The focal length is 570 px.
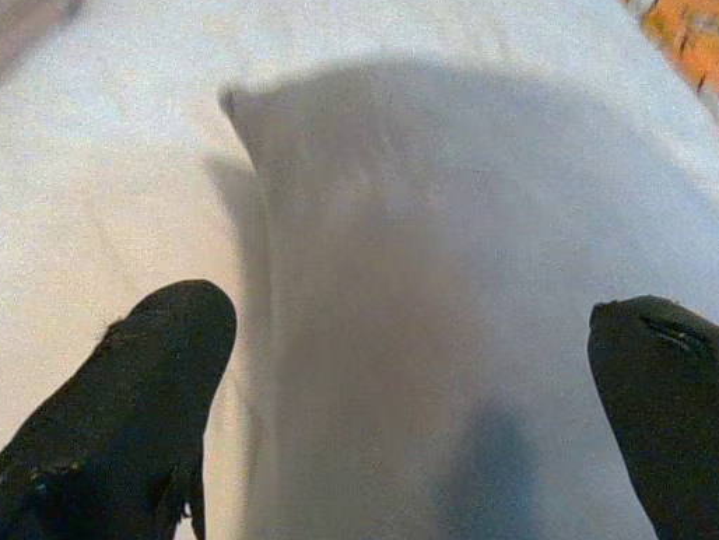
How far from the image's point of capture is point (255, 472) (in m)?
0.255

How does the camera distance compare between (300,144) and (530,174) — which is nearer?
(530,174)

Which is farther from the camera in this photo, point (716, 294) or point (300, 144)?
point (300, 144)

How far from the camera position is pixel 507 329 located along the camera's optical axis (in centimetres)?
15.9

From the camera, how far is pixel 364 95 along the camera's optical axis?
27.2cm

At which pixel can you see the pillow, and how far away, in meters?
(472, 216), 0.202 meters

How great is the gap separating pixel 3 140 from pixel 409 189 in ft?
0.881

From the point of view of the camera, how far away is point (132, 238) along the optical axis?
0.321 metres

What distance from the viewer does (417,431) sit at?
0.145 meters

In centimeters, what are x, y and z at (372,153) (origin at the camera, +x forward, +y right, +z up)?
(24.2, 0.5, 4.9)

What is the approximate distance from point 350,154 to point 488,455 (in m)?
0.152

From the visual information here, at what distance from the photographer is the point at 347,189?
235mm

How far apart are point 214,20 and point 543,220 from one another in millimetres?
423

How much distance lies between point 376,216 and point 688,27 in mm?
907

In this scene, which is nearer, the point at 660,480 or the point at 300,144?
the point at 660,480

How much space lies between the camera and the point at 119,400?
0.220 ft

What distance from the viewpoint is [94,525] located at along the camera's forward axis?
0.207 feet

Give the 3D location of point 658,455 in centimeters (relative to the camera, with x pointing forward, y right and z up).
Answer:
(8.3, 4.3, -2.7)
